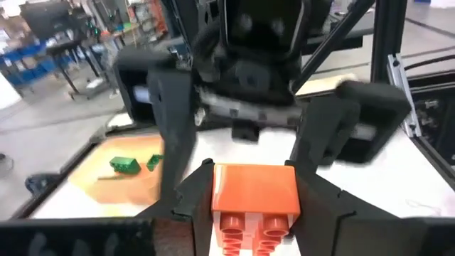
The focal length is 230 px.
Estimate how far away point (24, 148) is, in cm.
282.5
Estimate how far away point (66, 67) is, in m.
4.033
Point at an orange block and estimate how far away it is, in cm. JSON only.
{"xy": [254, 195], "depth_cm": 7.9}
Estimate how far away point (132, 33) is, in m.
4.426
